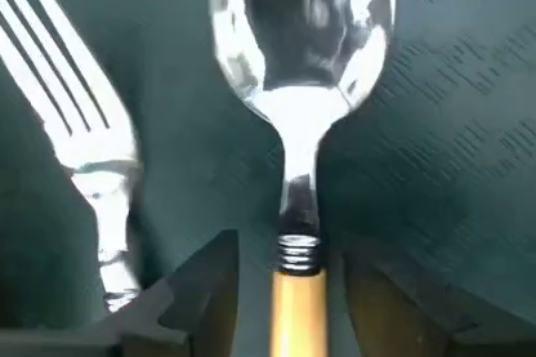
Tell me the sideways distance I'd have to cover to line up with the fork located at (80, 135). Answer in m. left: 0.062 m
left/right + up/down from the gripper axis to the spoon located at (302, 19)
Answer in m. right: 0.001 m / up: 0.056 m
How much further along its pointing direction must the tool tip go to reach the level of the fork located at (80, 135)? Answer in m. 0.025 m
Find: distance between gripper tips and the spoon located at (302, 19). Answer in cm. 5.6 cm
